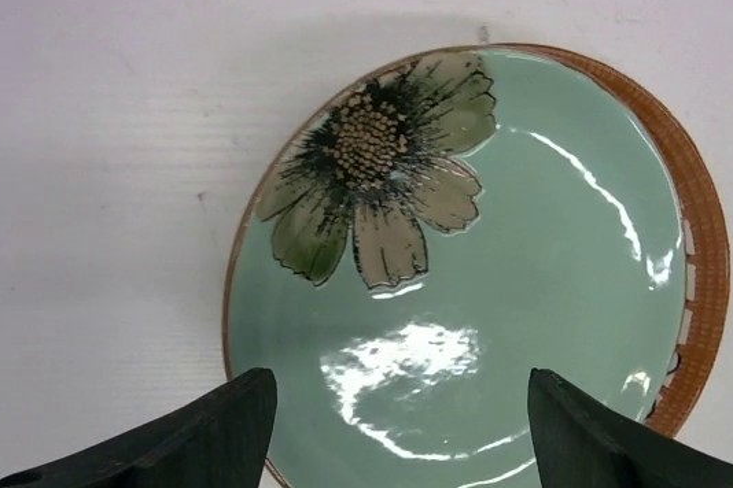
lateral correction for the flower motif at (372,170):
left
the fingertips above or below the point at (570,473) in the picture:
above
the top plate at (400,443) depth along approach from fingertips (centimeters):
2.0
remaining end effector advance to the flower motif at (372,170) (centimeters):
7.8
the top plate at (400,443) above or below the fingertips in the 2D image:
below
